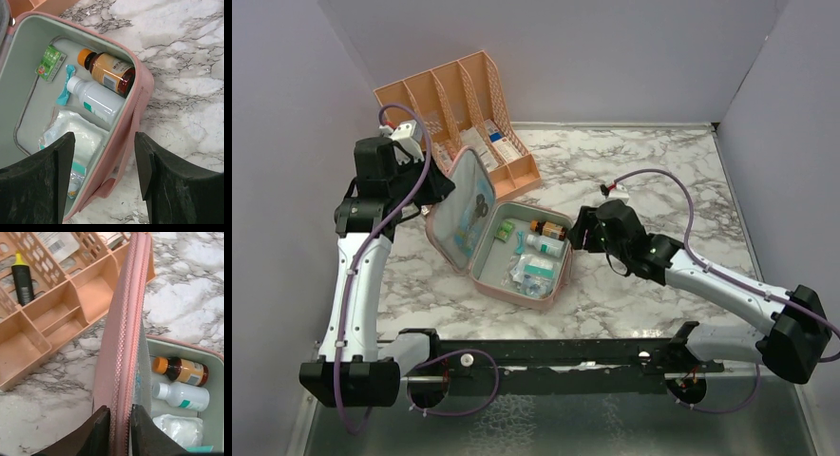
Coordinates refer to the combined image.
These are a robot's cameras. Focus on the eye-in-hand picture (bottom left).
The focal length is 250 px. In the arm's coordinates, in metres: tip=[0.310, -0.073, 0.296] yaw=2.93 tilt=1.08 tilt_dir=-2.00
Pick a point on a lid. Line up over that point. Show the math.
Lid: pixel (125, 318)
Where the gripper would land: (62, 417)
Error right in the image ≈ -0.006 m, ignoring height (the point only appears right of the landing spot because of the viewpoint)
Error up in the image ≈ 0.047 m
Image right, in the arm's axes = (cos(yaw), sin(yaw)) = (cos(2.93), sin(2.93)) = (-0.978, 0.210)
Image up, in the arm's axes = (-sin(yaw), cos(yaw)) = (-0.210, -0.978)
Move = error right * image right + error up * image up = -0.006 * (-0.978, 0.210) + 0.047 * (-0.210, -0.978) = (-0.004, -0.047) m
New position = tip + move = (0.310, -0.073) + (-0.004, -0.047) = (0.306, -0.120) m
Length of the move = sqrt((-0.004)^2 + (-0.047)^2) = 0.047 m
Lined up to begin with (within 0.02 m)? 0.047 >= 0.02, so no
